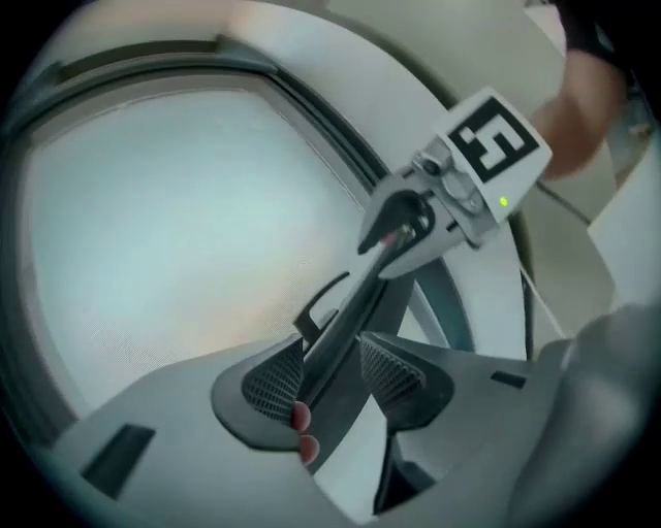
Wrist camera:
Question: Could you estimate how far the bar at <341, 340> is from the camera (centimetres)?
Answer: About 20.2 centimetres.

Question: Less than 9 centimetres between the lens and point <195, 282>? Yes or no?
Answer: No.

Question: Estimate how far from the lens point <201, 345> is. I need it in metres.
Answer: About 0.149 metres.

